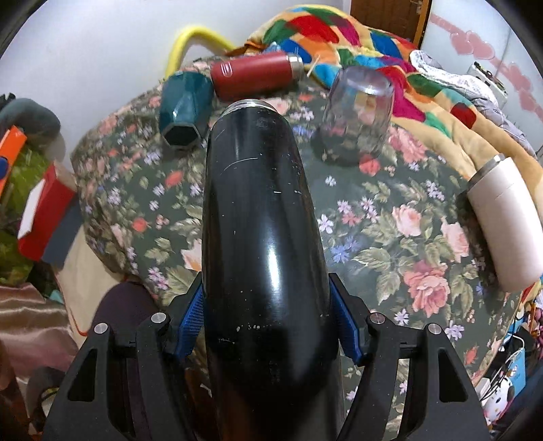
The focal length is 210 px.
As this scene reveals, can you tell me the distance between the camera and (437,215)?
16.4 cm

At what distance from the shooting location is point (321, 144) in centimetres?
21.0

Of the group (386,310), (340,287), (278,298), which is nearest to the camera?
(278,298)

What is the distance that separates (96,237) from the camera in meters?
0.265

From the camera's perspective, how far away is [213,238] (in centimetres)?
9.2

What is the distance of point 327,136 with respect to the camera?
20.0 centimetres

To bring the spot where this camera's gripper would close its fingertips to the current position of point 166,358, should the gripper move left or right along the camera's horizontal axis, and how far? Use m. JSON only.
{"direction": "left", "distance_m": 0.035}

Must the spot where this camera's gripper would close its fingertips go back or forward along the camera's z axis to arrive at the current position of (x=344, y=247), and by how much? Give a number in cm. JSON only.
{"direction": "forward", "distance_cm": 3.6}

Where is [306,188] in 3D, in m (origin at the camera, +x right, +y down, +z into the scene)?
(0.022, -0.019, 0.107)

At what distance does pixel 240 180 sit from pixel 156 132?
315 millimetres

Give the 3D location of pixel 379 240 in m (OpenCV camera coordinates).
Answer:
(0.100, 0.014, 0.164)

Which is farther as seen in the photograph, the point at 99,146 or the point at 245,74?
the point at 99,146

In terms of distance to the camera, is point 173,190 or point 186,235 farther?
point 173,190

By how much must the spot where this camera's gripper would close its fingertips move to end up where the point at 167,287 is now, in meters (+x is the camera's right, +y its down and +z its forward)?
(-0.088, 0.019, 0.038)

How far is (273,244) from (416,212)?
17.2 cm

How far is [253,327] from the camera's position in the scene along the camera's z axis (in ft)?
0.226

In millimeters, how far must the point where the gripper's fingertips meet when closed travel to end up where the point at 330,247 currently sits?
67

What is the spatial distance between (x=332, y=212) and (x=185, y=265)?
0.451 ft

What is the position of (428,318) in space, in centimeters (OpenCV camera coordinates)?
(14.5, 8.3, 13.0)

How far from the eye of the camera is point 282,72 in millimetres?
226

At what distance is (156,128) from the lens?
0.309 metres

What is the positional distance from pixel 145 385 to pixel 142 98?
22.04 inches

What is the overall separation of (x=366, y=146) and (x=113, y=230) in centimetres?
29.3

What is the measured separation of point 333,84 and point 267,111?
92mm

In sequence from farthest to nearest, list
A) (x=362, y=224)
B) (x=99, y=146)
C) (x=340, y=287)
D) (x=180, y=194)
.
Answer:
(x=99, y=146)
(x=180, y=194)
(x=362, y=224)
(x=340, y=287)

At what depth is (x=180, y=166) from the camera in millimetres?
221

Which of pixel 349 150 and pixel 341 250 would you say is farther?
pixel 349 150
